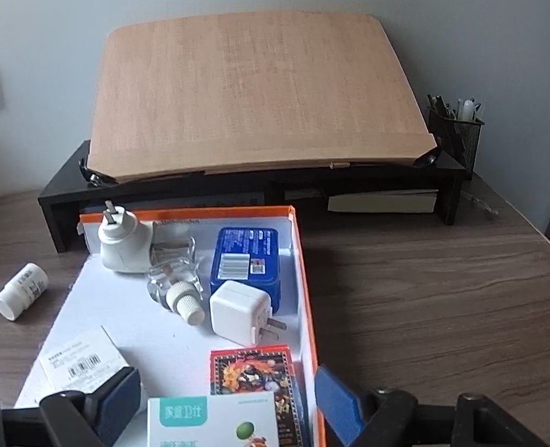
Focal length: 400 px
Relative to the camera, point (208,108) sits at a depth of 0.430 meters.
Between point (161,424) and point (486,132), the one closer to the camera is point (161,424).
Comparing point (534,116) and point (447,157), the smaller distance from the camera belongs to point (447,157).
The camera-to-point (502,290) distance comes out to 0.359 meters.
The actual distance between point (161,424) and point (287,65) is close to 0.421 meters.
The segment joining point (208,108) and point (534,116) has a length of 0.618 meters.
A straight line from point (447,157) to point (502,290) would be 0.169 meters long.
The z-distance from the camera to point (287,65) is 0.466 meters.
